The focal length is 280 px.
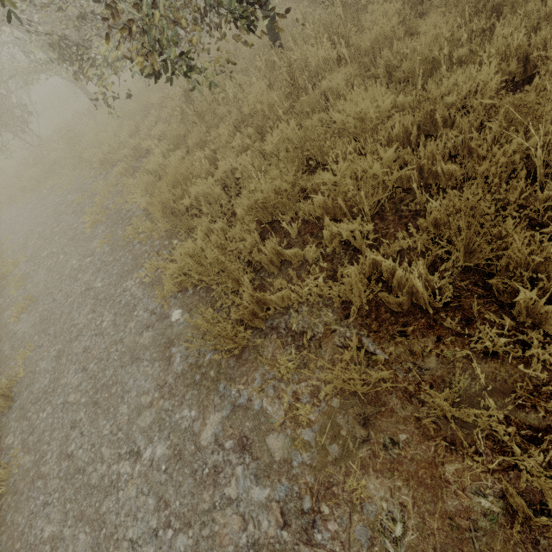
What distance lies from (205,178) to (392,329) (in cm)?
372

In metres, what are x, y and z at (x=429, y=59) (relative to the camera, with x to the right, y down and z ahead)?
(1.84, -2.59, 3.31)

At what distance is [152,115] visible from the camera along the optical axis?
8.83 metres

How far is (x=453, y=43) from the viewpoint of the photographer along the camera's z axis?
3.50 meters

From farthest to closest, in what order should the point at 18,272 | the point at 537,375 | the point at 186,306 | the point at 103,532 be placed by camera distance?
the point at 18,272, the point at 186,306, the point at 103,532, the point at 537,375

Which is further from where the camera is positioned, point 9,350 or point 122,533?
point 9,350

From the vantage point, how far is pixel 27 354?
4191 millimetres

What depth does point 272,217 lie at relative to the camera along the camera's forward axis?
3592 millimetres

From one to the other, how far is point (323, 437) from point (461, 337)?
46.7 inches

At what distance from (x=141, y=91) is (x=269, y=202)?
12.4 metres

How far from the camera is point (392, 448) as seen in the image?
5.70 feet

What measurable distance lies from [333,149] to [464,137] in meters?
1.32

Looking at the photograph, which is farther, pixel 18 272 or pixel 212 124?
pixel 18 272

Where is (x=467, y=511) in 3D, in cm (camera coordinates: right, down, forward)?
(101, 124, 146)

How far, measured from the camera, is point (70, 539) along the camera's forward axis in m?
2.29

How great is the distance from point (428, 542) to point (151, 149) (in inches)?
311

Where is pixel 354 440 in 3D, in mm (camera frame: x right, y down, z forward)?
(527, 1098, 1844)

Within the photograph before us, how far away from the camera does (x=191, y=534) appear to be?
194cm

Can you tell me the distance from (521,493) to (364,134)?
3274 mm

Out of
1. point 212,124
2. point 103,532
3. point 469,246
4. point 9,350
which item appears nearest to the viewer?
point 469,246

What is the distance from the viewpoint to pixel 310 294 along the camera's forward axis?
2662 millimetres

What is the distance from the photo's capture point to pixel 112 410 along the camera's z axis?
114 inches

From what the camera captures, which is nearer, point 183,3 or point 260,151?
point 183,3
